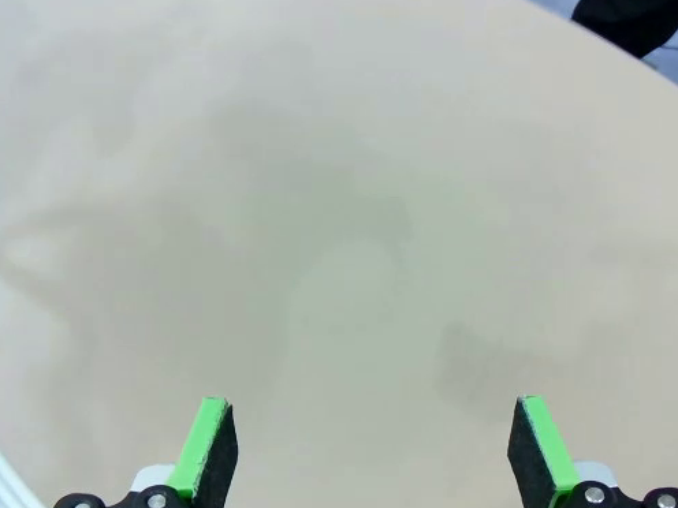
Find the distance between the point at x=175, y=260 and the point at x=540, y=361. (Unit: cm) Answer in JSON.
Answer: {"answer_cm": 27.2}
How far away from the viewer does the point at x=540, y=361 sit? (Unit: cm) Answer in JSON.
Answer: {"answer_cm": 30.1}
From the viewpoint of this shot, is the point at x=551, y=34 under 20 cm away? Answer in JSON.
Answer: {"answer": false}
